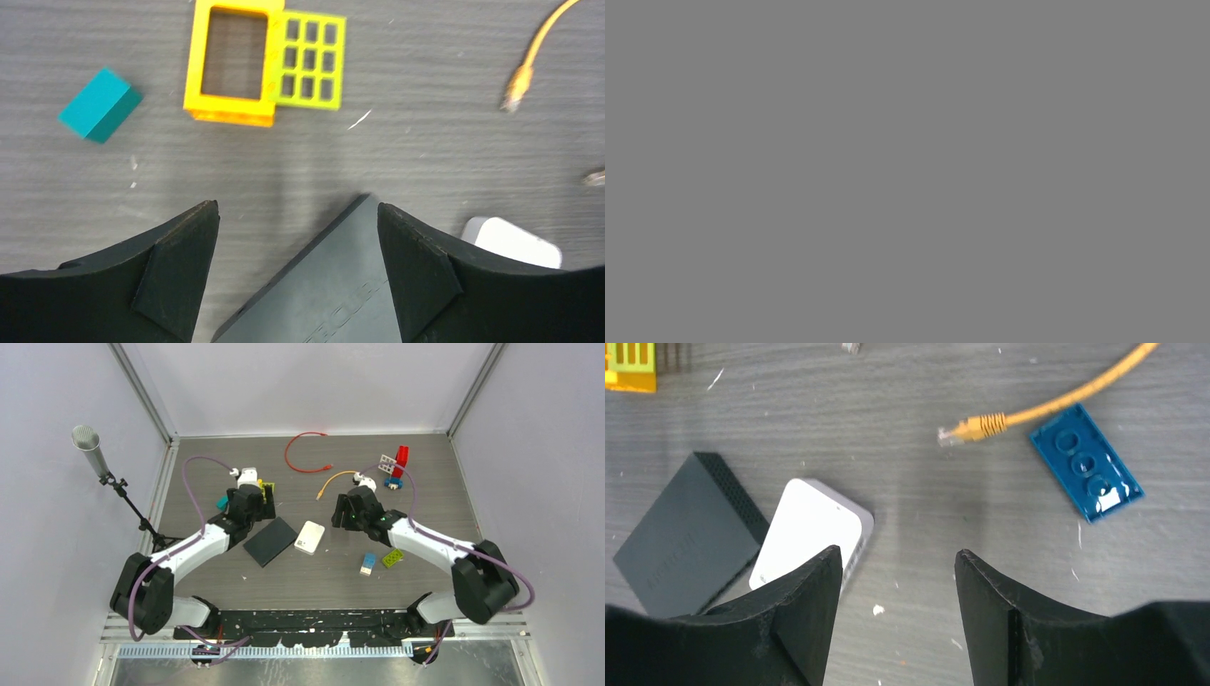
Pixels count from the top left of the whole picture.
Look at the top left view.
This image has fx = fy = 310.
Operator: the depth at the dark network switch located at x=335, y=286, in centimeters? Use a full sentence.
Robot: The dark network switch located at x=335, y=286 sits 22.0 centimeters from the camera.
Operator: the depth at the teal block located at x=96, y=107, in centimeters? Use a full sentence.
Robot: The teal block located at x=96, y=107 sits 21.9 centimeters from the camera.
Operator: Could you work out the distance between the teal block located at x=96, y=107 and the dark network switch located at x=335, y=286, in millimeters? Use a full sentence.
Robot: The distance separating the teal block located at x=96, y=107 and the dark network switch located at x=335, y=286 is roughly 214 millimeters.
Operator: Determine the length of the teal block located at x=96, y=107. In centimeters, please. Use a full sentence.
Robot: The overall length of the teal block located at x=96, y=107 works out to 5.1 centimeters.
